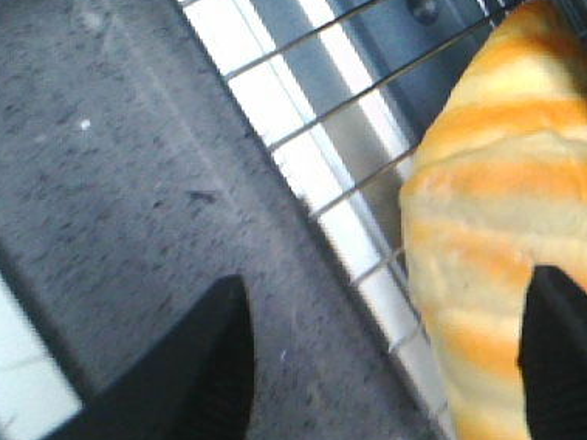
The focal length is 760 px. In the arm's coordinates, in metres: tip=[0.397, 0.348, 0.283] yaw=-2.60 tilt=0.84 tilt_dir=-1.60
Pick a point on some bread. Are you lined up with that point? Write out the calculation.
Bread: pixel (521, 183)
Where the gripper would land if it went straight down: (140, 359)
Gap right in the picture ≈ 0.067 m
Gap up in the picture ≈ 0.040 m
Picture right, in the arm's axes = (cos(yaw), sin(yaw)) = (cos(-2.60), sin(-2.60)) = (-0.857, -0.516)
Picture up, in the arm's axes = (-sin(yaw), cos(yaw)) = (0.516, -0.857)
Move = gap right * picture right + gap up * picture up = 0.067 * (-0.857, -0.516) + 0.040 * (0.516, -0.857) = (-0.037, -0.069) m
Target = tip + move = (0.397, 0.348) + (-0.037, -0.069) = (0.360, 0.279) m
Distance to move = sqrt((-0.037)^2 + (-0.069)^2) = 0.078 m
Lined up (within 0.02 m)? 0.078 >= 0.02, so no
